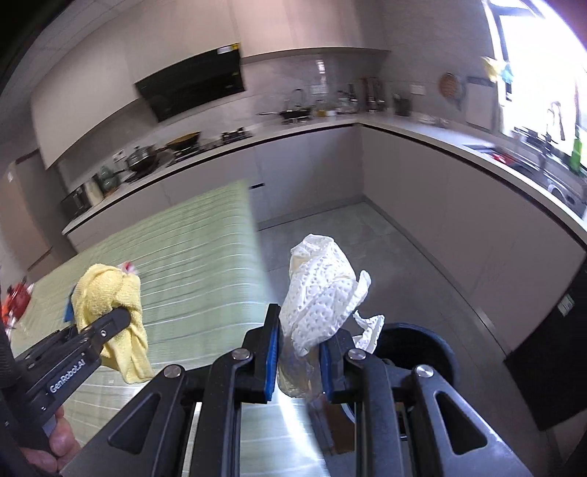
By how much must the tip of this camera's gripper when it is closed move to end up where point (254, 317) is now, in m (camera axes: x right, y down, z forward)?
(-0.048, 0.038, 0.118)

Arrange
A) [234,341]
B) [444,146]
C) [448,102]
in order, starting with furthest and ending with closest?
[448,102] → [444,146] → [234,341]

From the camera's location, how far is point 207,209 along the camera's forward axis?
48.4cm

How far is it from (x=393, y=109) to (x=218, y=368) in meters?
2.234

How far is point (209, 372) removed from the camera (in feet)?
0.209

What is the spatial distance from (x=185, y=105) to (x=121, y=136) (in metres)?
0.696

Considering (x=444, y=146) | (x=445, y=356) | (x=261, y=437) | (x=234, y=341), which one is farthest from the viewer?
(x=444, y=146)

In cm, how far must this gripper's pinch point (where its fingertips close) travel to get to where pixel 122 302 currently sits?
13.3

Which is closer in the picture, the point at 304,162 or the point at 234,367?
the point at 234,367

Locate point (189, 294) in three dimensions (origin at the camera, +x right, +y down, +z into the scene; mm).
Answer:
(-149, 60, 287)

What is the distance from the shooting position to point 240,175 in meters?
1.526

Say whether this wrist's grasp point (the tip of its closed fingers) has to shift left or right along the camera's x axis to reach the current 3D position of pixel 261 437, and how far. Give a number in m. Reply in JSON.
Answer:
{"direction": "left", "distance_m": 0.030}

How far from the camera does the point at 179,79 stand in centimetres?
115.8

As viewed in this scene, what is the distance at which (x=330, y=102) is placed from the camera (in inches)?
67.53

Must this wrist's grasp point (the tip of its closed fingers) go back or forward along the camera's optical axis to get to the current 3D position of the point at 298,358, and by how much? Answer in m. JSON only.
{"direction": "back", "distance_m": 0.035}

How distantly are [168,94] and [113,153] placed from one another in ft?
2.657

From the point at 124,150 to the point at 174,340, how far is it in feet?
7.179

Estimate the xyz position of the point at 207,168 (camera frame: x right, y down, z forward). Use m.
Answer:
(-0.618, -0.584, 1.423)

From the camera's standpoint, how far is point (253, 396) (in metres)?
0.061

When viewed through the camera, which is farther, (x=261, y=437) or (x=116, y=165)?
(x=116, y=165)

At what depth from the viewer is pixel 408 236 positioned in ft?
4.748

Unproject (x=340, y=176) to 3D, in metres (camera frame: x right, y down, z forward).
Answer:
(0.367, -0.616, 1.737)

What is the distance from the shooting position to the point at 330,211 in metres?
1.943

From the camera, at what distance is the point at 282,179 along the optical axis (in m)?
1.661

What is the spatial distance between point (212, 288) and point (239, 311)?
0.202 feet

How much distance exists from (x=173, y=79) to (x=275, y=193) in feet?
4.200

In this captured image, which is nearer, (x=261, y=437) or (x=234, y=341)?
(x=261, y=437)
